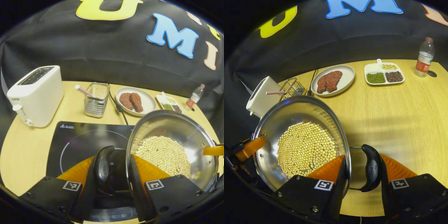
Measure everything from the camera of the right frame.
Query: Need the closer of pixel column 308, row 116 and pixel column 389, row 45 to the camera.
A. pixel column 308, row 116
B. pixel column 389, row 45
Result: A
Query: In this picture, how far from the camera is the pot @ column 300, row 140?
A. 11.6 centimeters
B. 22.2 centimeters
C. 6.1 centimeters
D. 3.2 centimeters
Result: B
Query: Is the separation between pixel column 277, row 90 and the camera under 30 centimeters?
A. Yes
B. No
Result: B
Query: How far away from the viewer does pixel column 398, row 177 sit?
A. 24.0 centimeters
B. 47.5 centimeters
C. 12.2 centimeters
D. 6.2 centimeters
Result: D
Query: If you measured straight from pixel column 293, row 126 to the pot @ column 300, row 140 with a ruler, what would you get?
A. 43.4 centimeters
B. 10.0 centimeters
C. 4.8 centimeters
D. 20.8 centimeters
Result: C
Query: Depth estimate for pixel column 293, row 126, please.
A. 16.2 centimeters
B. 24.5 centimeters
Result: B
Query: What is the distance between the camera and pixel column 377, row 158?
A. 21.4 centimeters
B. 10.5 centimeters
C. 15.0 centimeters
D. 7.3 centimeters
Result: B
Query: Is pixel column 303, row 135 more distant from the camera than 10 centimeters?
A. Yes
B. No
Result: A
